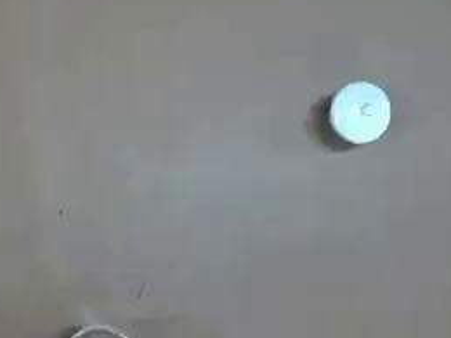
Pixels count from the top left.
### For a 0.03m opening, is the small white bottle narrow enough?
No

### Looking at this photo, what's the depth of the small white bottle? Reply in plain English.
Along the camera's viewing axis, the small white bottle is 0.572m out.

